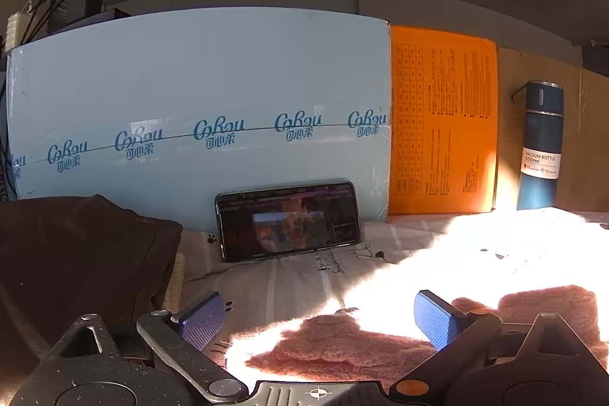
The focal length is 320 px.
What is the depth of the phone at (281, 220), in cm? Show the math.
Real size ≈ 15.8 cm
Edge pixels: (219, 229), (357, 211)
Size in pixels = √((357 - 219)² + (229 - 211)²) = 139 px
Distance from the camera = focal length · real size / size in pixels = 320 · 15.8 / 139 = 36.4 cm
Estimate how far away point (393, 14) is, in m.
3.460
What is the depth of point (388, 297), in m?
0.233
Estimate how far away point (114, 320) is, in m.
0.145
